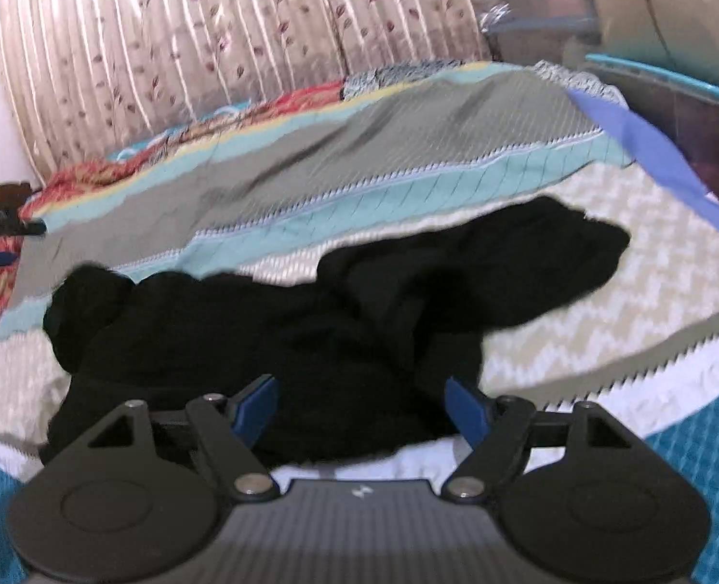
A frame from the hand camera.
Input: What is the depth value of the striped bedspread located at (368, 145)?
Output: 502 mm
Input: What's the depth to the surface at (605, 441)?
Output: 68 mm
Input: Range to the surface at (223, 428)?
Output: 76 mm
Input: What's the depth to the surface at (260, 34)?
Output: 955 mm
Input: What's the distance to the surface at (437, 559) from the camera position?
Output: 39 mm
Input: Is the distance from the camera to the surface at (116, 134) greater than the distance to the surface at (574, 138)? Reply YES or NO.
Output: YES
